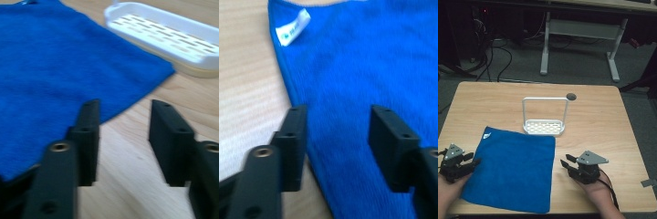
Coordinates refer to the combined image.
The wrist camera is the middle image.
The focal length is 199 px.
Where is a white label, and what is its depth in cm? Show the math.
Position in the image: (293, 27)
Endpoints: (279, 38), (310, 16)
Size in pixels = sqrt((310 - 279)^2 + (38 - 16)^2) = 38 px
Actual size: about 3.4 cm
Depth = focal length * actual size / size in pixels = 199 * 3.4 / 38 = 17.8 cm
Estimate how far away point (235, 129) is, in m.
0.131
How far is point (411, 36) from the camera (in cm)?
19.3
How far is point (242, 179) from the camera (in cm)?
5.7
